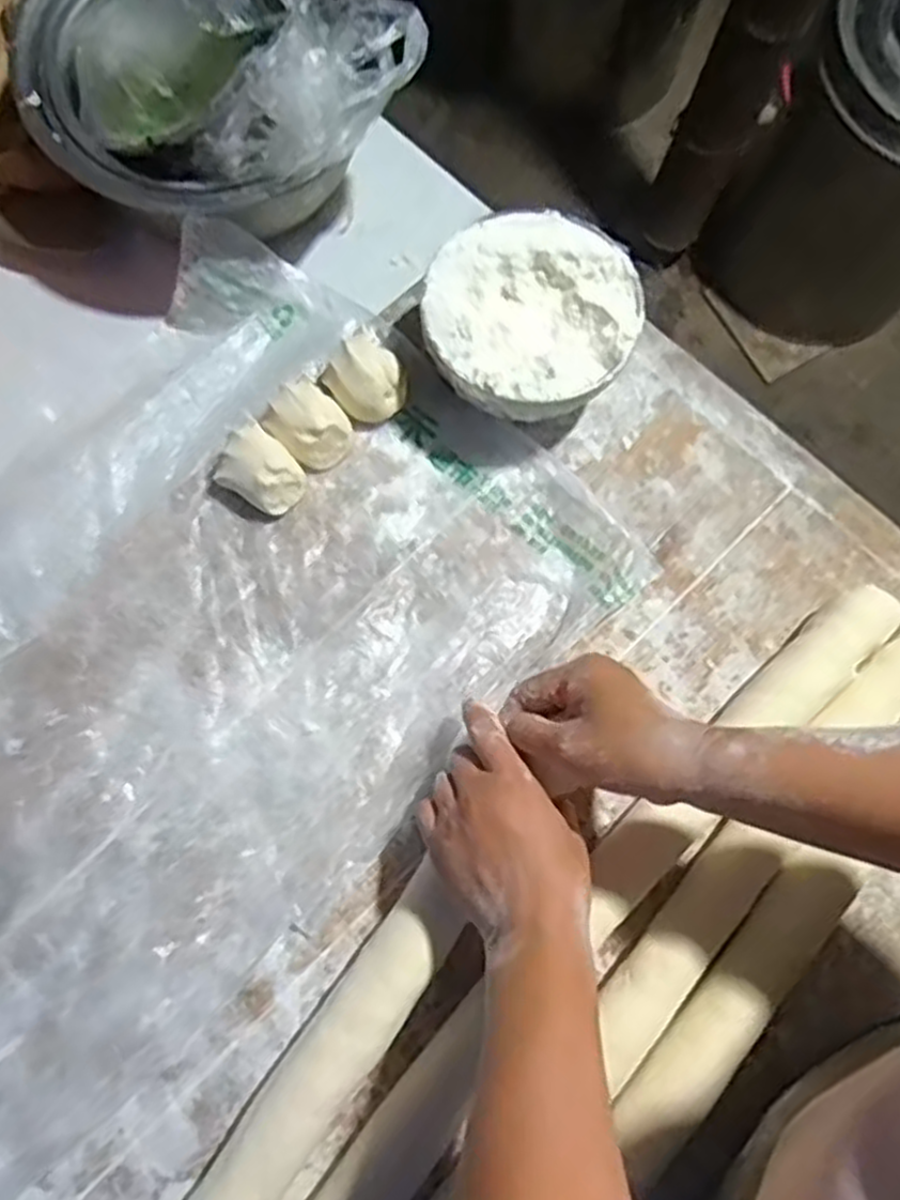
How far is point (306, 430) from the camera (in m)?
0.560
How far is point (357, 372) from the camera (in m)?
0.567
